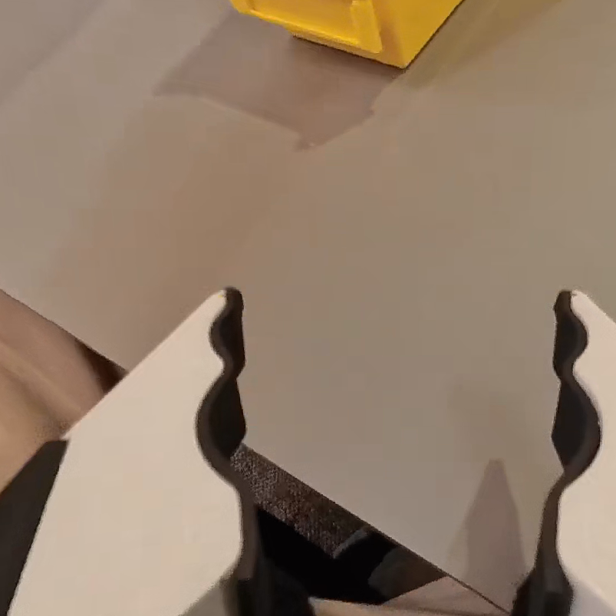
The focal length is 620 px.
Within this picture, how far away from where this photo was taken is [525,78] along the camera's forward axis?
0.920 feet

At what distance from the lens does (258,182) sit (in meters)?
0.308

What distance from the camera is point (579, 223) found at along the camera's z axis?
0.762 feet

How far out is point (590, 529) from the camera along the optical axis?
0.226 feet

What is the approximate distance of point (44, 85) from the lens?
0.415 m

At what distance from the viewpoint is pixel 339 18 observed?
11.43 inches

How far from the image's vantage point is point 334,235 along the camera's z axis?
0.902 feet

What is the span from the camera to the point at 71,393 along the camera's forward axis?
37.8 cm

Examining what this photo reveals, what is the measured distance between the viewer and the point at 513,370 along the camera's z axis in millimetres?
213
